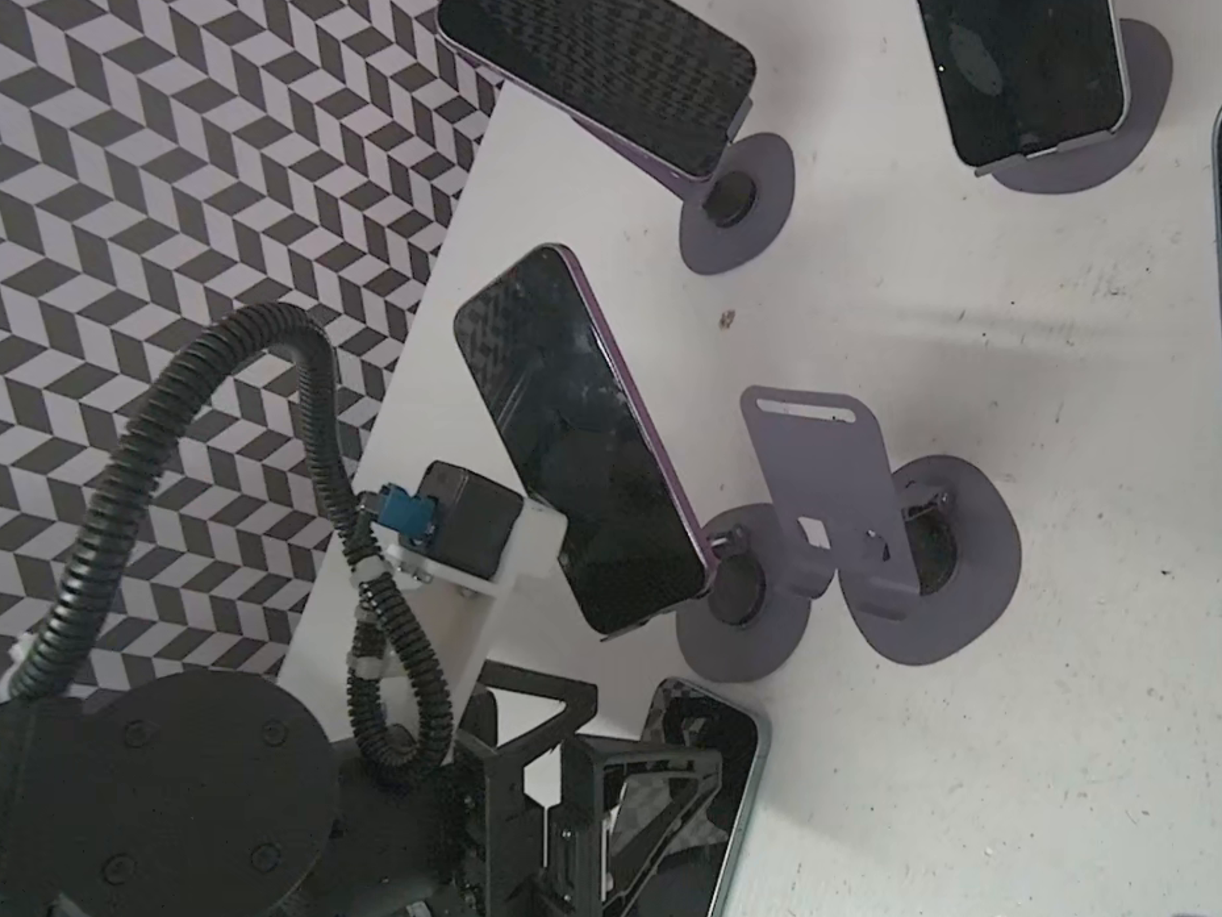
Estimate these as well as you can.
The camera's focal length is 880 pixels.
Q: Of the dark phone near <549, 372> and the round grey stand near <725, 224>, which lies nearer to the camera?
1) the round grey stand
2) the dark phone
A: 2) the dark phone
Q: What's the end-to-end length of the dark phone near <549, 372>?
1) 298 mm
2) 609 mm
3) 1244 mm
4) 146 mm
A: 4) 146 mm
